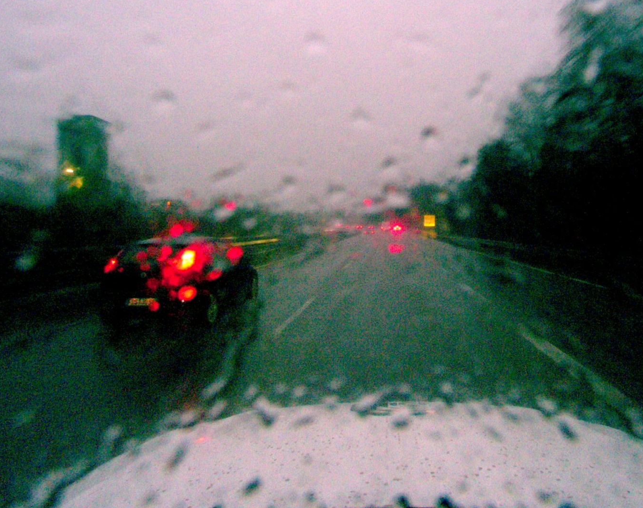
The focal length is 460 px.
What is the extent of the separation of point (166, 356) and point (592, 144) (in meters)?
20.8

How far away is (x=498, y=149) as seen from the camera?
39056mm

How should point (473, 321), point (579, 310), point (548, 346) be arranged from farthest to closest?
point (579, 310) → point (473, 321) → point (548, 346)

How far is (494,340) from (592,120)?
15.1 meters

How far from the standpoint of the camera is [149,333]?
6.04 m

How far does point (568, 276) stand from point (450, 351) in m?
9.74

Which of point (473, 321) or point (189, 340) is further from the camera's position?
point (473, 321)

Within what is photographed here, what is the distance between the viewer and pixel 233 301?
347 inches

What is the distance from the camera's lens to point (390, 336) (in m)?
6.57

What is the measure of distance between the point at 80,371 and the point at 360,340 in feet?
10.9

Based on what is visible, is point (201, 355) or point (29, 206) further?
point (29, 206)

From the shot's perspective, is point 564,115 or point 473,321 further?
point 564,115

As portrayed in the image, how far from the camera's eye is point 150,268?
20.3ft

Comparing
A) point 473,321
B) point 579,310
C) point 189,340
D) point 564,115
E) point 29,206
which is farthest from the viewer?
point 29,206

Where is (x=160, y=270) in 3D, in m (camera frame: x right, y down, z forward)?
(-1.95, 0.19, 6.16)

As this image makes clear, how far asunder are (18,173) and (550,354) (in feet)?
97.8

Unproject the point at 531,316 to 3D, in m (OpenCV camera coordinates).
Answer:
(3.69, 1.08, 7.73)

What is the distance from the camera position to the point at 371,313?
820cm

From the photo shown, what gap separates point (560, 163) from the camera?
77.4 feet

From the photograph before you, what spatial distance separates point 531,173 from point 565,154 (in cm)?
447

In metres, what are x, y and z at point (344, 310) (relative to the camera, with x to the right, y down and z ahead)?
(0.51, 1.05, 8.90)

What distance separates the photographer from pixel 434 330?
22.6 feet

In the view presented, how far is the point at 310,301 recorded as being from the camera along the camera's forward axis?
10.1 metres
